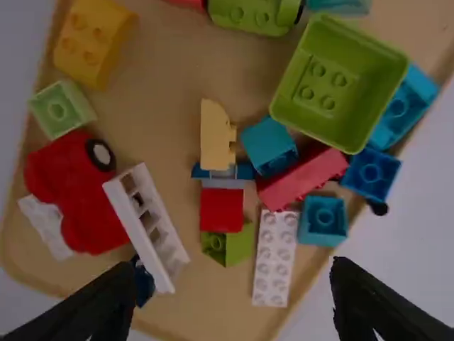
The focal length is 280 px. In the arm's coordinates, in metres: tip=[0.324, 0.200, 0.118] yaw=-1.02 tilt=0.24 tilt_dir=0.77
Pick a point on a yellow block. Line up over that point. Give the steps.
Yellow block: at (93, 39)
Going straight down, the gripper lands at: (242, 182)
Gap right in the image ≈ -0.103 m
Gap up in the image ≈ 0.104 m
Image right, in the arm's axes = (cos(yaw), sin(yaw)) = (cos(-1.02), sin(-1.02)) = (0.523, -0.852)
Image up, in the arm's axes = (-sin(yaw), cos(yaw)) = (0.852, 0.523)
Move = gap right · image right + gap up · image up = -0.103 · (0.523, -0.852) + 0.104 · (0.852, 0.523) = (0.035, 0.142) m
Goal = tip + move = (0.324, 0.200) + (0.035, 0.142) = (0.359, 0.342) m
Length of the move = √(0.035² + 0.142²) = 0.146 m
Lined up to begin with (within 0.02 m)? 0.146 ≥ 0.02, so no
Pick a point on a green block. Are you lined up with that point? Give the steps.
Green block: at (228, 245)
Going straight down, the gripper lands at: (242, 182)
Gap right in the image ≈ -0.011 m
Gap up in the image ≈ -0.049 m
Image right, in the arm's axes = (cos(yaw), sin(yaw)) = (cos(-1.02), sin(-1.02)) = (0.523, -0.852)
Image up, in the arm's axes = (-sin(yaw), cos(yaw)) = (0.852, 0.523)
Move = gap right · image right + gap up · image up = -0.011 · (0.523, -0.852) + (-0.049) · (0.852, 0.523) = (-0.048, -0.016) m
Goal = tip + move = (0.324, 0.200) + (-0.048, -0.016) = (0.276, 0.184) m
Length of the move = √((-0.048)² + (-0.016)²) = 0.051 m
Lined up (within 0.02 m)? 0.051 ≥ 0.02, so no
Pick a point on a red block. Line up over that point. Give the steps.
Red block: at (222, 209)
Going straight down, the gripper lands at: (242, 182)
Gap right in the image ≈ -0.016 m
Gap up in the image ≈ -0.020 m
Image right, in the arm's axes = (cos(yaw), sin(yaw)) = (cos(-1.02), sin(-1.02)) = (0.523, -0.852)
Image up, in the arm's axes = (-sin(yaw), cos(yaw)) = (0.852, 0.523)
Move = gap right · image right + gap up · image up = -0.016 · (0.523, -0.852) + (-0.020) · (0.852, 0.523) = (-0.025, 0.003) m
Goal = tip + move = (0.324, 0.200) + (-0.025, 0.003) = (0.299, 0.203) m
Length of the move = √((-0.025)² + 0.003²) = 0.025 m
Lined up to begin with (within 0.02 m)? 0.025 ≥ 0.02, so no
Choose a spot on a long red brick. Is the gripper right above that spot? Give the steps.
Long red brick: at (301, 174)
Going straight down, the gripper lands at: (242, 182)
Gap right in the image ≈ 0.042 m
Gap up in the image ≈ 0.011 m
Image right, in the arm's axes = (cos(yaw), sin(yaw)) = (cos(-1.02), sin(-1.02)) = (0.523, -0.852)
Image up, in the arm's axes = (-sin(yaw), cos(yaw)) = (0.852, 0.523)
Move = gap right · image right + gap up · image up = 0.042 · (0.523, -0.852) + 0.011 · (0.852, 0.523) = (0.031, -0.030) m
Goal = tip + move = (0.324, 0.200) + (0.031, -0.030) = (0.355, 0.170) m
Length of the move = √(0.031² + (-0.030)²) = 0.043 m
Lined up (within 0.02 m)? 0.043 ≥ 0.02, so no
